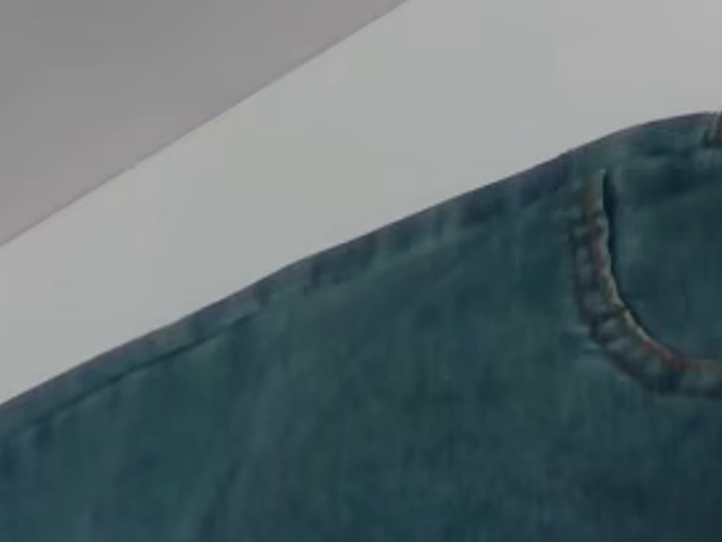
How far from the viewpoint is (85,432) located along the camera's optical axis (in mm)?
496

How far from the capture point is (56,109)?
0.562 meters

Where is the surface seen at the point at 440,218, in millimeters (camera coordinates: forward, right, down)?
(436, 21, -14)

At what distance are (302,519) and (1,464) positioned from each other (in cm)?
15.2

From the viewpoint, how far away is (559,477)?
360mm

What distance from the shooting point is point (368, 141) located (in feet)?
1.612

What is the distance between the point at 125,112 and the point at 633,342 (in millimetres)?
254

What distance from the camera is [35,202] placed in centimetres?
60.2

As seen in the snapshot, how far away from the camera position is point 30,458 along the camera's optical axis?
51.0 centimetres

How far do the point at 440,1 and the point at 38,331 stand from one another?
18.7 cm

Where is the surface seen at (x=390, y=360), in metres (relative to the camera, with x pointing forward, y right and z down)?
(0.416, 0.008, 0.023)

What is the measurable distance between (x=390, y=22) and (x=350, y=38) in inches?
0.65

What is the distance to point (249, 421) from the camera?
44.3 cm

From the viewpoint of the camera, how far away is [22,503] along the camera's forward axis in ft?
1.644

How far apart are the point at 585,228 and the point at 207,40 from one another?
18.9 cm

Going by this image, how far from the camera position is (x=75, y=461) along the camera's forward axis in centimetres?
49.3

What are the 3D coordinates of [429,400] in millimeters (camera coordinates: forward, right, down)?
(399, 17, 32)

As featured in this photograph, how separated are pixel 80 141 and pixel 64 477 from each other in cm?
13.9
